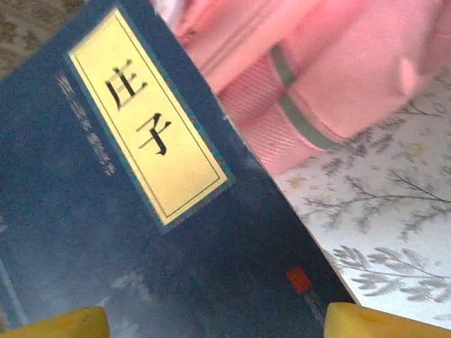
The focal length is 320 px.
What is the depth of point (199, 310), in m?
0.115
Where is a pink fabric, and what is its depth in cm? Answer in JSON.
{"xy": [357, 56], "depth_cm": 17.5}
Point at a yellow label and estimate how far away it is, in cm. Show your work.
Pixel: (178, 171)
Edge pixels: (113, 133), (174, 95)
Size in pixels = sqrt((174 - 113)^2 + (133 - 95)^2) = 72 px
True size ≈ 3.0 cm
Depth = focal length * true size / size in pixels = 320 * 3.0 / 72 = 13.3 cm
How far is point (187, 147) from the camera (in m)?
0.121
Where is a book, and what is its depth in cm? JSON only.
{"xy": [131, 205], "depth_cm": 12.8}
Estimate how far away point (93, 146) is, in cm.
13.5
